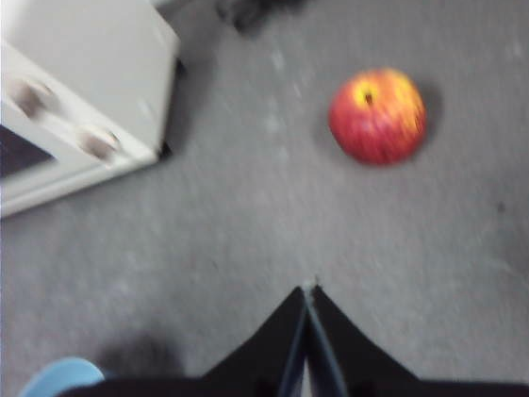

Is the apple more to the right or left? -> right
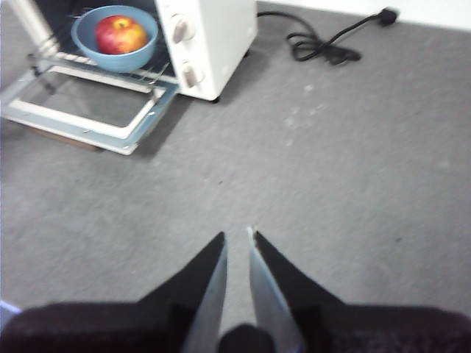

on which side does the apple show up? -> left
